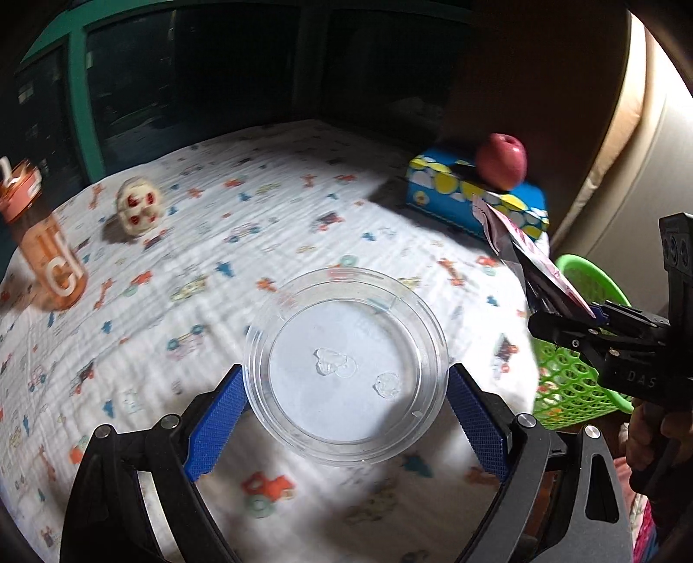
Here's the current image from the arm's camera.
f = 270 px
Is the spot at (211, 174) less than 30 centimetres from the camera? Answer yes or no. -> no
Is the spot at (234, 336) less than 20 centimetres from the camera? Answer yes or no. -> no
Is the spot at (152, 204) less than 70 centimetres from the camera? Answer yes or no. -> yes
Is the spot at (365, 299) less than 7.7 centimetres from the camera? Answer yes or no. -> no
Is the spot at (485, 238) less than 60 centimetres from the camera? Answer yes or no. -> yes
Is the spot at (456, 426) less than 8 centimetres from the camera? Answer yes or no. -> no
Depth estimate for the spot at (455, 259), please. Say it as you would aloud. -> thirty-four centimetres
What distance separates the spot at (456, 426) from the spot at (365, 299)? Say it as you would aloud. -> sixteen centimetres
